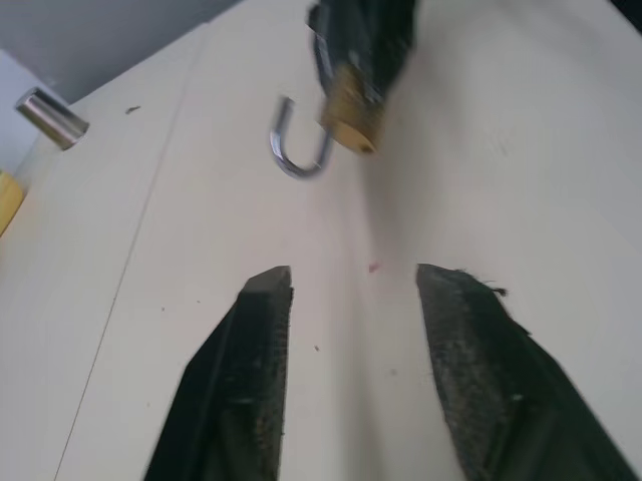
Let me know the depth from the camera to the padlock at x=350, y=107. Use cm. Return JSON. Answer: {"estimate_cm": 11.8}
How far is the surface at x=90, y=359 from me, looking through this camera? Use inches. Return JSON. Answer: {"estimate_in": 11.2}
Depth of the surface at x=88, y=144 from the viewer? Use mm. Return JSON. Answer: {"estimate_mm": 546}
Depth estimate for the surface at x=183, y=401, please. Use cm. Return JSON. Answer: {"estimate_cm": 6.3}
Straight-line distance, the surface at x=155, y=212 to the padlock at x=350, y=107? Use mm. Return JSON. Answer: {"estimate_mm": 277}
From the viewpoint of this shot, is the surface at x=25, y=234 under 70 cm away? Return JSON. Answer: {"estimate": true}
